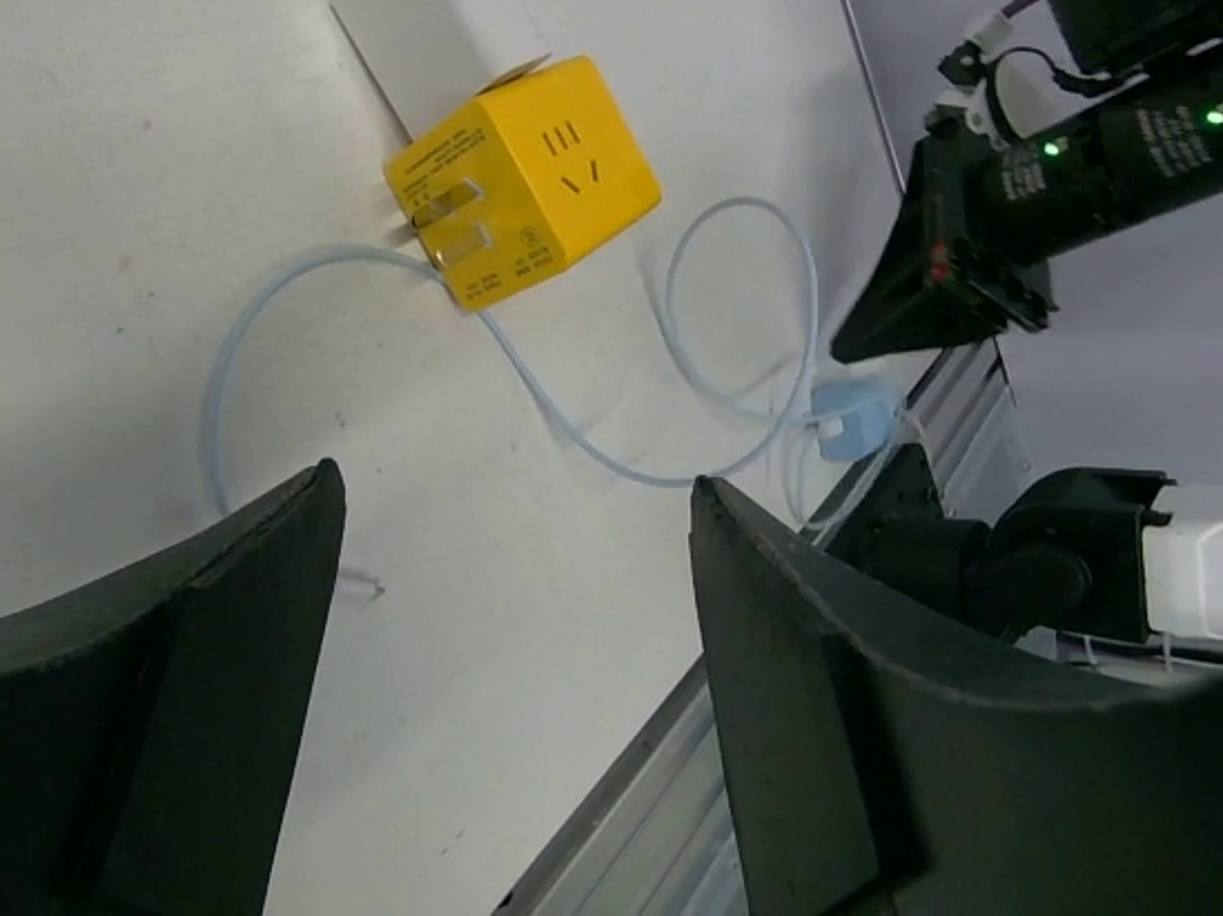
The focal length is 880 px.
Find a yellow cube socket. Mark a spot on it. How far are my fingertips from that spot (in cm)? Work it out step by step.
Where the fingertips would meet: at (514, 490), depth ≈ 14.9 cm
Yellow cube socket: at (531, 174), depth ≈ 26.8 cm
Forward = object depth - fingertip depth = 26.8 - 14.9 = 11.9 cm
Right of the fingertips ≈ 0.0 cm
Down from the fingertips ≈ -8.3 cm
Total distance = √(forward² + right² + down²) = √(11.9² + 0.0² + (-8.3)²) = 14.5 cm
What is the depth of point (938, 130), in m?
0.424
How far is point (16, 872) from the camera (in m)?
0.064
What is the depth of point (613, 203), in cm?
28.8
